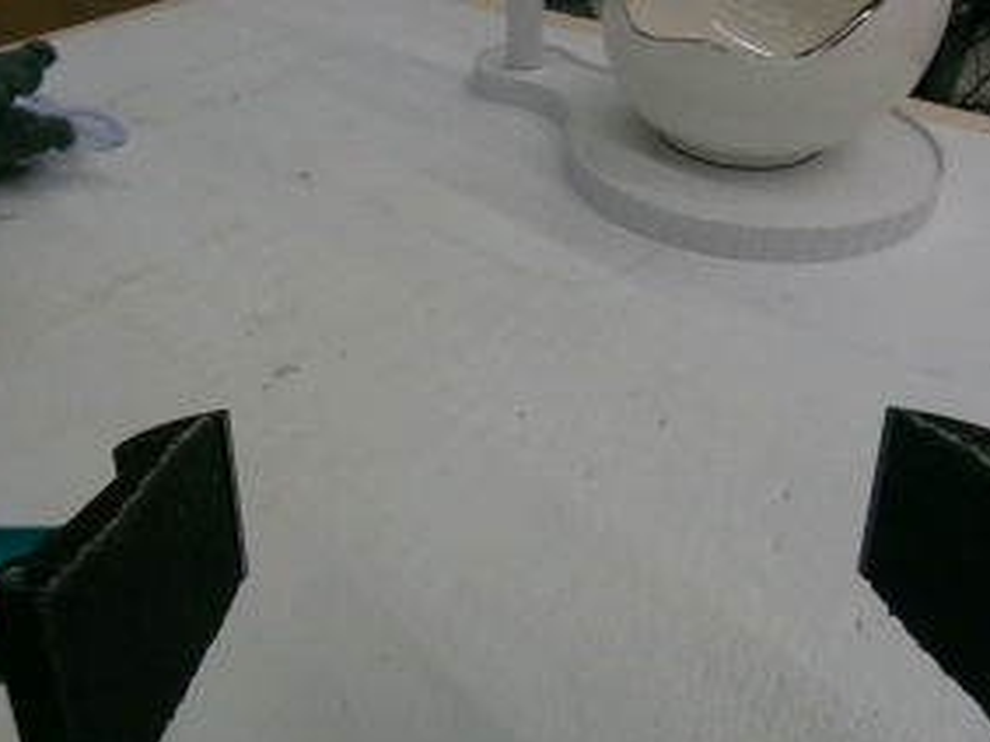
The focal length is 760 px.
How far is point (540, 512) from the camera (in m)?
0.211
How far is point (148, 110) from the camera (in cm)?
42.6
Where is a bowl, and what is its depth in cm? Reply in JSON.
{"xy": [771, 82], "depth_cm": 27.5}
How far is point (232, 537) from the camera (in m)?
0.099
